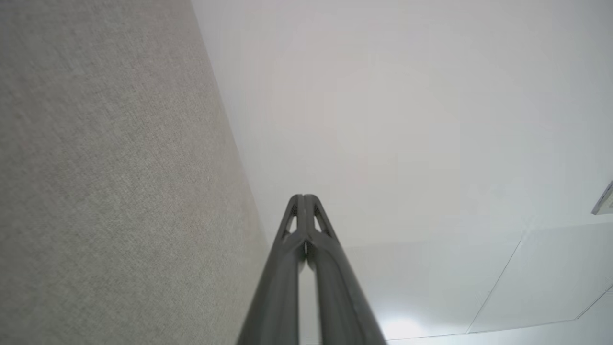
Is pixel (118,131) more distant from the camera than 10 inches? no
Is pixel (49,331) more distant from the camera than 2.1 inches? yes
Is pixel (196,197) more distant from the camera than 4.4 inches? yes
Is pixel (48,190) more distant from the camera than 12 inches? no
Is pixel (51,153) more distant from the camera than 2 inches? yes
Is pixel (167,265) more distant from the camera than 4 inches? yes
